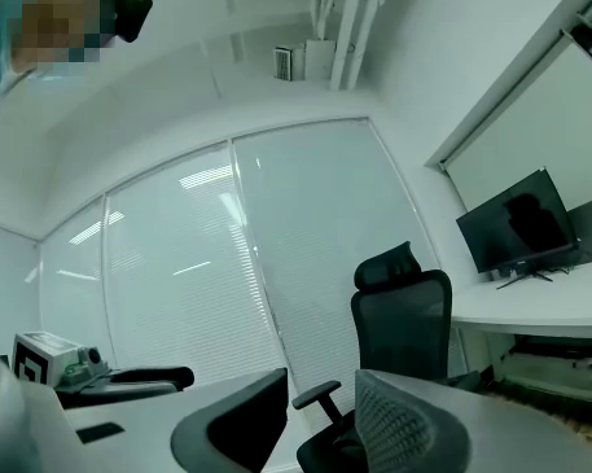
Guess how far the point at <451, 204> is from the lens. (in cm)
Approximately 133.1cm.
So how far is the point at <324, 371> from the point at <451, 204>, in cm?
Estimated: 158.2cm.
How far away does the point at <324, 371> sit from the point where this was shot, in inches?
I'd say 37.8in.
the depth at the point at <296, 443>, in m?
Approximately 0.782m.
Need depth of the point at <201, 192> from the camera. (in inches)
The depth is 54.3in.
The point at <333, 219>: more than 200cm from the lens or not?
no
